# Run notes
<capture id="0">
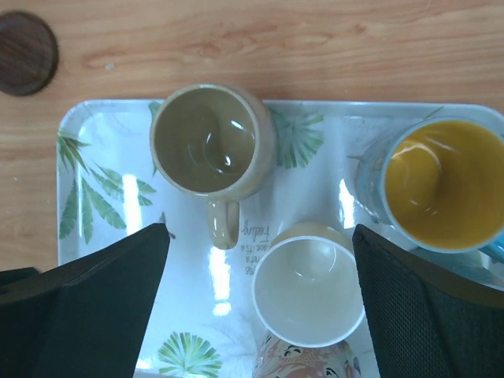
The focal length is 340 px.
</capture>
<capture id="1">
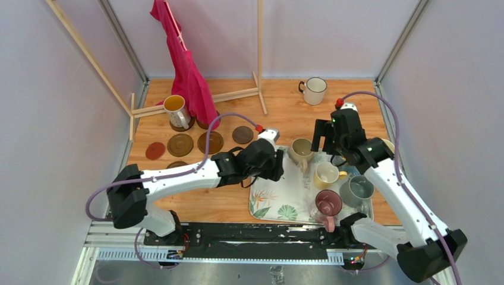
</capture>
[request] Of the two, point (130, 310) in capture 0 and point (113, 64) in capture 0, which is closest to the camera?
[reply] point (130, 310) in capture 0
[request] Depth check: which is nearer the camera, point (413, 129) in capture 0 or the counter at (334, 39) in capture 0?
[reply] point (413, 129) in capture 0
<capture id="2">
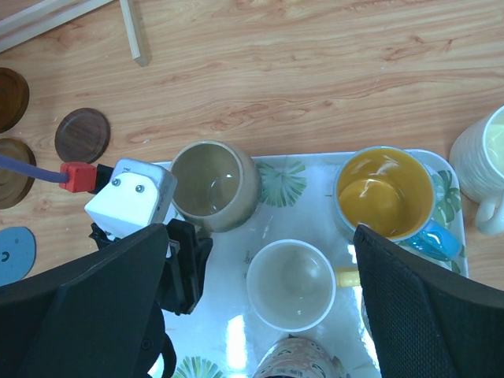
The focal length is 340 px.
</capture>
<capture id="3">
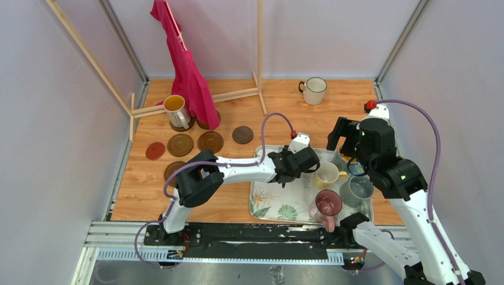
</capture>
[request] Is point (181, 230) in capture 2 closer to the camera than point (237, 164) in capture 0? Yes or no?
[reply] yes
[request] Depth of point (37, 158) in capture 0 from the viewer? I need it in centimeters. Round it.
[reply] 39 cm
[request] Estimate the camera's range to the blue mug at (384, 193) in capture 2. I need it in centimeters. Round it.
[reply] 38 cm
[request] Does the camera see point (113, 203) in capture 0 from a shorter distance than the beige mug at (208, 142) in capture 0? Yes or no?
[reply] no
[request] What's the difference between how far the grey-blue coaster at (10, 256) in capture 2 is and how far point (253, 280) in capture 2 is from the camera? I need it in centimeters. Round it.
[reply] 20 cm
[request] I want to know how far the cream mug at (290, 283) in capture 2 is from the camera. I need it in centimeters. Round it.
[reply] 35 cm
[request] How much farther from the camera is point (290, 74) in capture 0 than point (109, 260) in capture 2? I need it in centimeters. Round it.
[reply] 23 cm
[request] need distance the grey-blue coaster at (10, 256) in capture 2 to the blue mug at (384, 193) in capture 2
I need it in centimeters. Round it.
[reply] 53 cm
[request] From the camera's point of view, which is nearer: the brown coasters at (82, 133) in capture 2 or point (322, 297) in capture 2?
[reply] point (322, 297) in capture 2
